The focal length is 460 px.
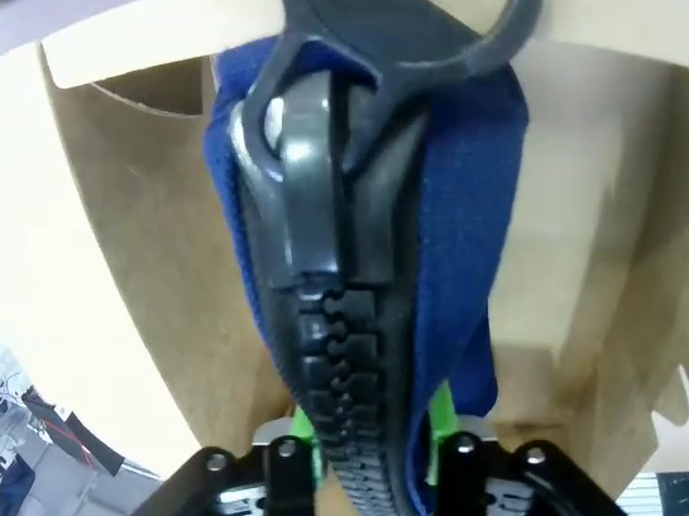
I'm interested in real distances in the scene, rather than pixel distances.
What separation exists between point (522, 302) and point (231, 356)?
14.3cm

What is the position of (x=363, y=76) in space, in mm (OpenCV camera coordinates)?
(3, -29, 68)

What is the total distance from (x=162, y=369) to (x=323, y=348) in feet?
0.340

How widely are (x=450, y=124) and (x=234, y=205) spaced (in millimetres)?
41

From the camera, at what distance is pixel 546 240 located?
0.600 ft

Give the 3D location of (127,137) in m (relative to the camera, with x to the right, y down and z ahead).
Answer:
(-0.070, -0.039, 0.133)

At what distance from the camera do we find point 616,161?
155 millimetres

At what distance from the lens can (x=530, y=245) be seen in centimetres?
18.6

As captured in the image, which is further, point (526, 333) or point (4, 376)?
point (4, 376)

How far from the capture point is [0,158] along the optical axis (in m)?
0.119

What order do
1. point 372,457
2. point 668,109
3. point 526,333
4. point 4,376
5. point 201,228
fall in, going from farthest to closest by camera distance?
point 4,376, point 526,333, point 201,228, point 668,109, point 372,457

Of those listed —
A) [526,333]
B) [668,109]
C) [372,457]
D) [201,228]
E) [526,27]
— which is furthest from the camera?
[526,333]

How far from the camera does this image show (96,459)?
64.99 inches

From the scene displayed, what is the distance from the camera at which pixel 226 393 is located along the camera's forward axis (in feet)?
0.691

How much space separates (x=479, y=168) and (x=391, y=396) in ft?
0.161

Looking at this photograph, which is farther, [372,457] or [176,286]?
[176,286]

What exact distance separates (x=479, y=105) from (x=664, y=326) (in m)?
0.121

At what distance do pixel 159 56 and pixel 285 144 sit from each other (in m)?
0.043

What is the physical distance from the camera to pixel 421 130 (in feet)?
0.237

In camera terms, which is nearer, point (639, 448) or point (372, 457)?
point (372, 457)

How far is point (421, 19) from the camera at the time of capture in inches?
2.62

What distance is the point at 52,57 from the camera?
3.65 inches

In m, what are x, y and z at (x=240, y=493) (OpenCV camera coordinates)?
(-0.024, 0.054, 0.093)
